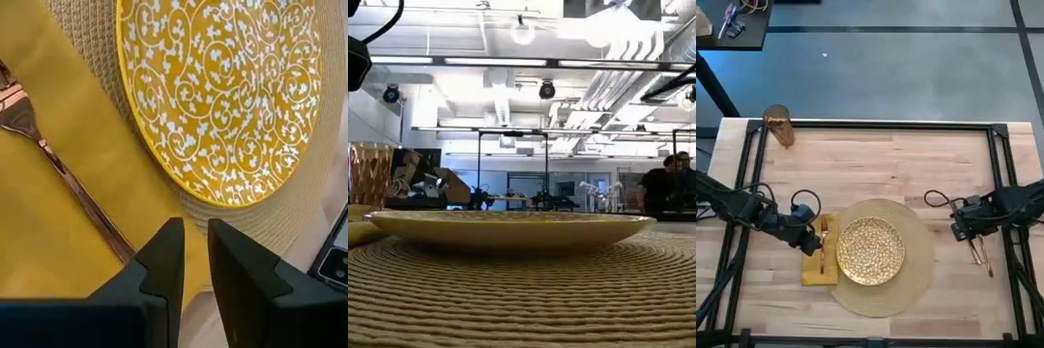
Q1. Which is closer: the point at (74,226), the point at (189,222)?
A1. the point at (74,226)

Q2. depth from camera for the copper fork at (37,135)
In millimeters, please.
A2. 150 mm

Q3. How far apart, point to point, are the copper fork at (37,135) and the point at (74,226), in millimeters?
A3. 53 mm

